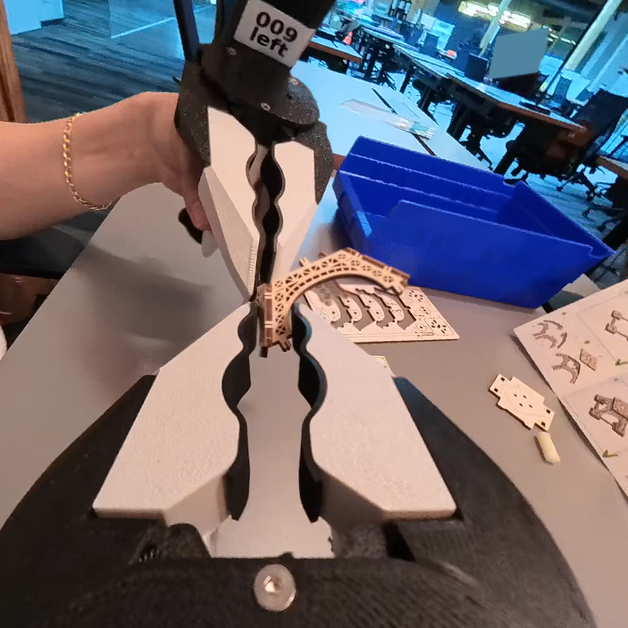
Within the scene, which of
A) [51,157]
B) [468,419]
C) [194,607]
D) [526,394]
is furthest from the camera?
[526,394]

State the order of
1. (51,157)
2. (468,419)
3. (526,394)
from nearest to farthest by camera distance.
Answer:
1. (51,157)
2. (468,419)
3. (526,394)

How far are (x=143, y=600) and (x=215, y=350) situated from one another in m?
0.06

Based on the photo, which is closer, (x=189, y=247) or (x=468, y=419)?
(x=468, y=419)

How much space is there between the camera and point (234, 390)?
0.10 metres

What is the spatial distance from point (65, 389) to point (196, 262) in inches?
7.34

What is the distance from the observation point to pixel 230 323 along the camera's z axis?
0.372 feet

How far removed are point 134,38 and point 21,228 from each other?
545.3 centimetres

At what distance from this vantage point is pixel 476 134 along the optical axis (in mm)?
3600

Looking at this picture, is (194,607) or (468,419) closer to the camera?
(194,607)

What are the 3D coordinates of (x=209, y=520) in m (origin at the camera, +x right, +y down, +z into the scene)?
(-0.021, 0.042, 0.067)

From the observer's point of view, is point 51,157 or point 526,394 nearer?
point 51,157

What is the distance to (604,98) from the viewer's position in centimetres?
350.2

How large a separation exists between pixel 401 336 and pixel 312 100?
0.23m

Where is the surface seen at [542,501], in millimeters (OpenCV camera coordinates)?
(170, 144, 285)

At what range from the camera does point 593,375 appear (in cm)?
38.8

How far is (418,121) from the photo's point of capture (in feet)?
4.18

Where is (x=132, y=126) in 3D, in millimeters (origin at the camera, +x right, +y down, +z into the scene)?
(-132, -134, 254)

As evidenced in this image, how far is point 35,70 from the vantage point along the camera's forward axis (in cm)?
273.0

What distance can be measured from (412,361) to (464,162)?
835mm

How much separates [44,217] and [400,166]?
1.571 ft

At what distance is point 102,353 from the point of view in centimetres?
24.8

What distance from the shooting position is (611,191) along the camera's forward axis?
6.743 ft
